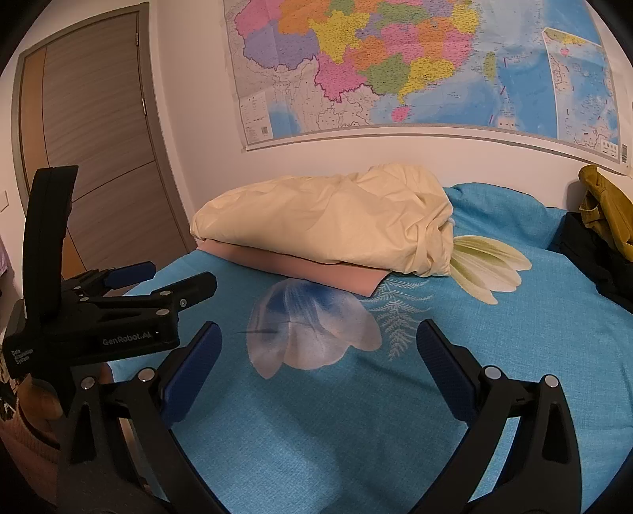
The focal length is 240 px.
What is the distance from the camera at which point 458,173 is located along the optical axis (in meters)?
0.332

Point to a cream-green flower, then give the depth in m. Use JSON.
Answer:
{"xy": [486, 264], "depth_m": 0.250}

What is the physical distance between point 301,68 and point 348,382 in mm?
550

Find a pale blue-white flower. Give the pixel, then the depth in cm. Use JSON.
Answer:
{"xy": [312, 329], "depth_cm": 22.4}

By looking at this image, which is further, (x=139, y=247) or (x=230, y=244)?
(x=139, y=247)

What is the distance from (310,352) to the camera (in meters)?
0.201

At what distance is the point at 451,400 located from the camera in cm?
6.9

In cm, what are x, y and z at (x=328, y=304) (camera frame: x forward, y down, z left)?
(24.8, 4.8, -1.2)

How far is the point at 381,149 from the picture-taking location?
40.6cm

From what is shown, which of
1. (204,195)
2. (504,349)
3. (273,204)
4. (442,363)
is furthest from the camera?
(204,195)

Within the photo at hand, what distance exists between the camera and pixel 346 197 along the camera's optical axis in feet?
0.913

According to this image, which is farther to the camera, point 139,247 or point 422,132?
point 139,247

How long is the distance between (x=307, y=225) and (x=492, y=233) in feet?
0.930

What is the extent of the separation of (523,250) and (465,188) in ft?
0.460

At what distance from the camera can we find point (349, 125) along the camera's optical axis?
0.418 metres

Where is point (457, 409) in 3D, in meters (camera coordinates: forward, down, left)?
(0.064, 0.054, -0.050)

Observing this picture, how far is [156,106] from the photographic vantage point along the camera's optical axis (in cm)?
88.9

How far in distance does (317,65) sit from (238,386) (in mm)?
536

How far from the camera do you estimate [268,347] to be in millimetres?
213
